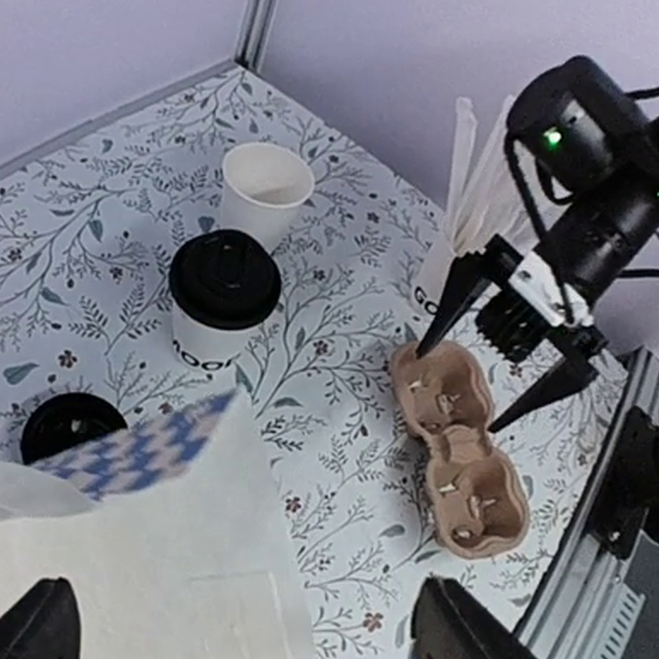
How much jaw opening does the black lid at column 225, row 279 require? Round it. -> 3 in
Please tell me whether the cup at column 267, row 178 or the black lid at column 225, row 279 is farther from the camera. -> the cup
